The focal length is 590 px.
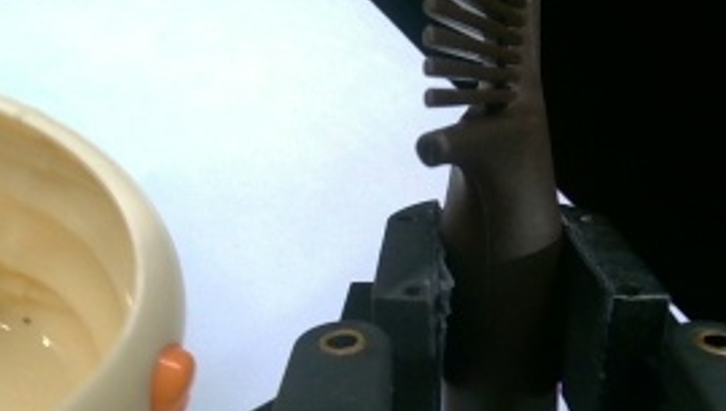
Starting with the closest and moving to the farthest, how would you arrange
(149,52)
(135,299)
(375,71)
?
1. (135,299)
2. (149,52)
3. (375,71)

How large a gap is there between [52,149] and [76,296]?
57mm

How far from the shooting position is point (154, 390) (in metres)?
0.12

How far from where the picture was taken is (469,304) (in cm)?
8.8

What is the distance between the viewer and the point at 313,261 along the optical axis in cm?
28.3

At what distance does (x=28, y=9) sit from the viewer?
29.7 cm

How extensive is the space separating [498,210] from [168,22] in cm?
29.9

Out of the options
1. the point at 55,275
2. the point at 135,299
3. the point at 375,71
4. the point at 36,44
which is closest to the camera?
the point at 135,299

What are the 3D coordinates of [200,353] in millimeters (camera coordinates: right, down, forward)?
(-62, 57, 230)

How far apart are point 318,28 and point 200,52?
0.10m

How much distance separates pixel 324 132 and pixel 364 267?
90mm

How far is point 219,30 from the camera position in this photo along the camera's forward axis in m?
0.35

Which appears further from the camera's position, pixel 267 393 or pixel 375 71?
pixel 375 71

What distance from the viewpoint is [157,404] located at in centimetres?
12.2

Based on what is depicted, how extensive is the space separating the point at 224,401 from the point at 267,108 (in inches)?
6.62

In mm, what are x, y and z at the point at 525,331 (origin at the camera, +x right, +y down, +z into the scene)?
(25, 19, 86)

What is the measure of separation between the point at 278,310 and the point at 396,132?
0.16 meters

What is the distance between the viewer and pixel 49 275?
0.598 feet

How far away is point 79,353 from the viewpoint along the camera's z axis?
206mm

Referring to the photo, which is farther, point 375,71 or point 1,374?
point 375,71

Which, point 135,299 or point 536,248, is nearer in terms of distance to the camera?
point 536,248

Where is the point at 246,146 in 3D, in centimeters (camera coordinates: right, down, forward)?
(-5.8, -3.0, 30.9)

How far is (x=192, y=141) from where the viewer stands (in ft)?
0.96
